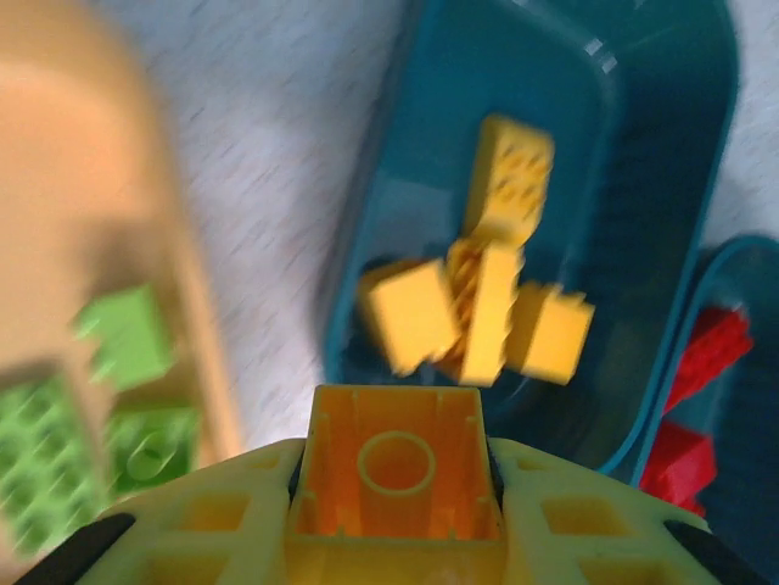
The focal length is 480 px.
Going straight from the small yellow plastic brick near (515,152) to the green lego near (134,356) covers 0.187 m.
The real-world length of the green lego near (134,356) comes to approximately 0.033 m.
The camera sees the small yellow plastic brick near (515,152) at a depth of 0.229 m.
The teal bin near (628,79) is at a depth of 0.260 m.
